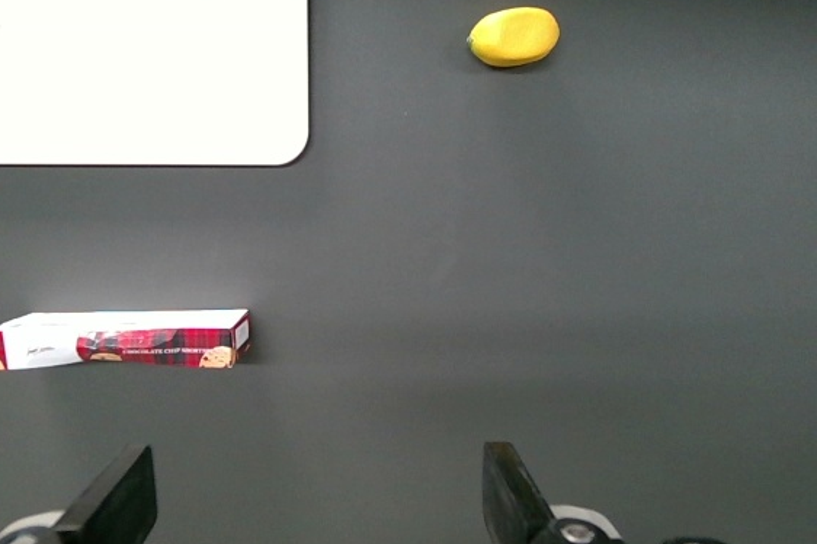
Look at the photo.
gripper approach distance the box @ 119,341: 0.36 metres
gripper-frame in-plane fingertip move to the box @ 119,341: left by 0.21 metres; down by 0.08 metres
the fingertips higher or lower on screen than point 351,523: higher
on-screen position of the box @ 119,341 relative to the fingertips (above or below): above
